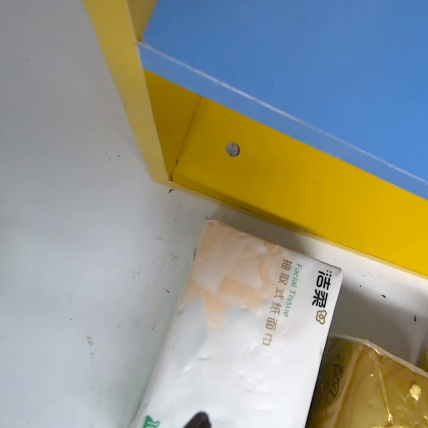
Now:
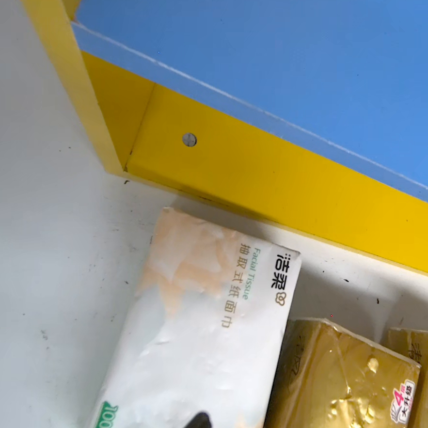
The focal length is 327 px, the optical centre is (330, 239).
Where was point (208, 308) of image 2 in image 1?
[249, 324]
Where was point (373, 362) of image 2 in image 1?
[416, 389]
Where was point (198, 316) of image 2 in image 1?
[239, 333]
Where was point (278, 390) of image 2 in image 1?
[316, 412]
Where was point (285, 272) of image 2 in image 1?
[326, 289]
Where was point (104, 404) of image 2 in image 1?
[147, 419]
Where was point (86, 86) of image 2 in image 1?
[144, 102]
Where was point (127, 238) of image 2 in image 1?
[169, 247]
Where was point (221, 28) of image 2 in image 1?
[283, 45]
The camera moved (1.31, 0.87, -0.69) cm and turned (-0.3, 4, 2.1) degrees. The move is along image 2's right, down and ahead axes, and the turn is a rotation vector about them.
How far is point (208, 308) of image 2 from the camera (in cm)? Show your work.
In image 1: (249, 324)
Lens distortion: small, but non-square pixels can throw off triangulation
Depth by eye ≈ 18.3 cm
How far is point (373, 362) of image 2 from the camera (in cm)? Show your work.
In image 1: (416, 389)
Lens distortion: small, but non-square pixels can throw off triangulation
Depth by eye ≈ 20.7 cm
